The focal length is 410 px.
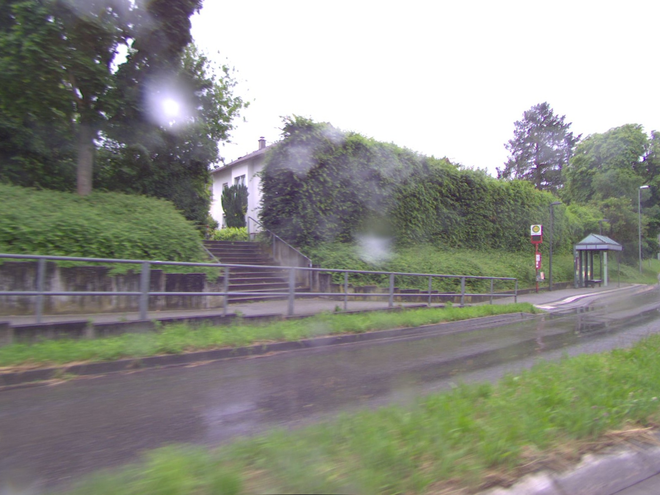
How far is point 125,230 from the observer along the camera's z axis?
8.81 metres

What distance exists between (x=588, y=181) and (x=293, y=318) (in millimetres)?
46346

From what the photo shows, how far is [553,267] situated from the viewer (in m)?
24.8

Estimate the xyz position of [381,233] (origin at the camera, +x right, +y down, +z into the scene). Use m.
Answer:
(2.06, -0.54, 16.43)

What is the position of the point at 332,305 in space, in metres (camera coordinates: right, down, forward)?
(0.05, 1.27, 9.17)

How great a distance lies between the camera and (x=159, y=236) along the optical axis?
9.15 metres

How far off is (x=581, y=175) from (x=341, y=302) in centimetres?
4745

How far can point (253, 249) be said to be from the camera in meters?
14.4

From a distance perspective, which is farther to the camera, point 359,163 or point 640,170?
point 640,170

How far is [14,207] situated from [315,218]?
850cm

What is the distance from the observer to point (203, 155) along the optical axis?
16670 mm

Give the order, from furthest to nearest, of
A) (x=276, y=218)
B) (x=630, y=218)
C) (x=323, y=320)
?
(x=630, y=218) > (x=276, y=218) > (x=323, y=320)

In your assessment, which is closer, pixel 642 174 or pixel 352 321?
pixel 352 321

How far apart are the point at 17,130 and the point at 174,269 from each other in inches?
329

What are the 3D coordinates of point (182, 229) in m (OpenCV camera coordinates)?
(-3.54, -0.40, 9.56)

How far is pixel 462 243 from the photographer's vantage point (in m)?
20.8

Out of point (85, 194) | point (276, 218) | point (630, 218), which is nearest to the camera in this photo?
point (85, 194)

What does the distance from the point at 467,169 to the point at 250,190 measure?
61.9ft

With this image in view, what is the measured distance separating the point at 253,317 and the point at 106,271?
3.20 metres

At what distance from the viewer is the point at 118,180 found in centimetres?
1516

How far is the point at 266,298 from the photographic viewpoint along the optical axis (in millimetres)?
11034

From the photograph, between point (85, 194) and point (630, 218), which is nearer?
point (85, 194)

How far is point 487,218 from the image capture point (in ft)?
75.9
